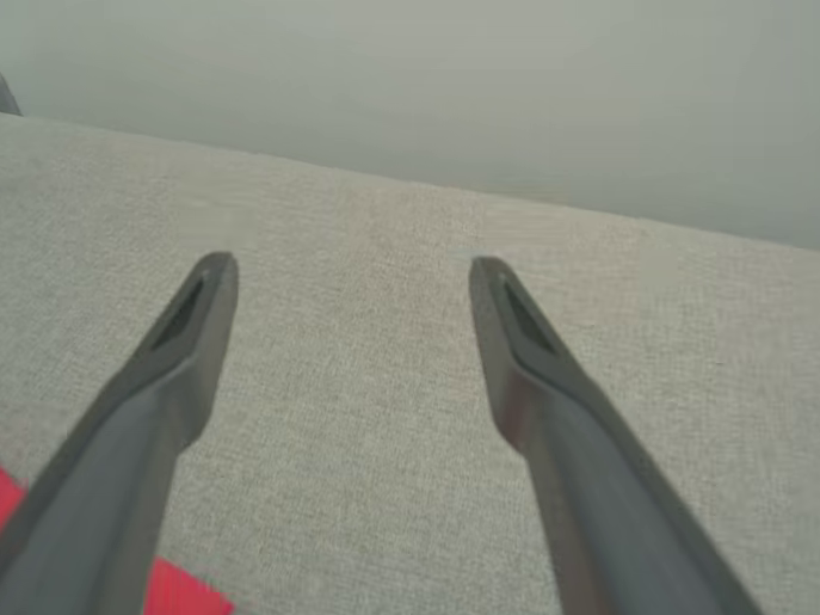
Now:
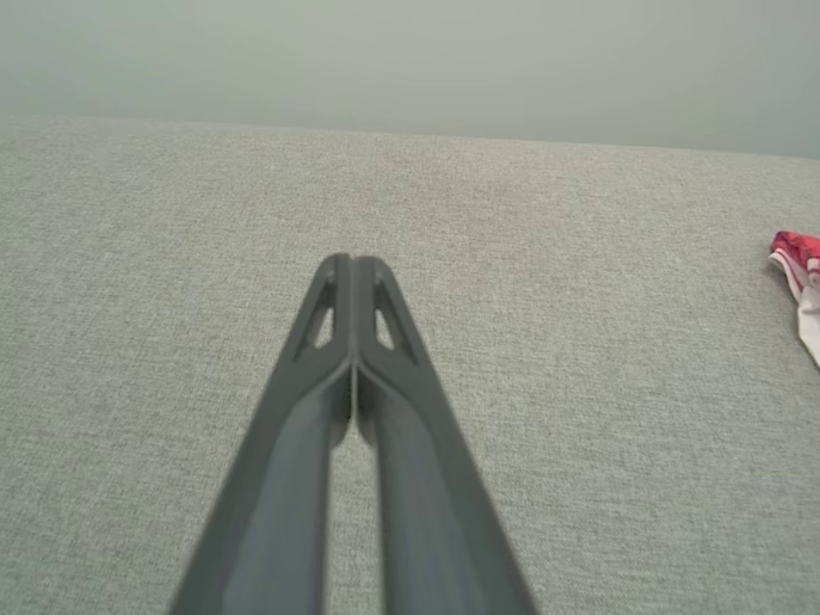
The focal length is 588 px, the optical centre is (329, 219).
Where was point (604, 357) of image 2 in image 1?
[510, 567]
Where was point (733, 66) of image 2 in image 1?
[812, 121]
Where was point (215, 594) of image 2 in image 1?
on the gripper
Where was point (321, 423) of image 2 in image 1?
on the gripper
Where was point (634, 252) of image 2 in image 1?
hidden
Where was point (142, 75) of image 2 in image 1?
[172, 62]
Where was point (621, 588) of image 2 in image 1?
out of view
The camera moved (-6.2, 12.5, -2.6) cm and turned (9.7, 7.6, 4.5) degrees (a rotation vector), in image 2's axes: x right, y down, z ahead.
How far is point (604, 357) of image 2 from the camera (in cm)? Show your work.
Same point in image 1: (510, 567)
Lens distortion: small
With the camera's turn undone = (510, 567) rotated by (-9.7, -7.6, -4.5) degrees = (477, 687)
Parallax in y = 687 - 357 = 330 px
Pixels from centre = 687 - 219 = 468 px
Depth = (focal length * move down - pixels from centre * move ahead) / parallax = (588 * 12.5 - 468 * (-2.6)) / 330 = (7350 - (-1216.8)) / 330 = 8566.8 / 330 = 26.0 cm
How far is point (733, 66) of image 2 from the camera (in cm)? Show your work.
Same point in image 1: (812, 121)
Lens distortion: too large to triangulate
Depth by eye ~ 56.1 cm
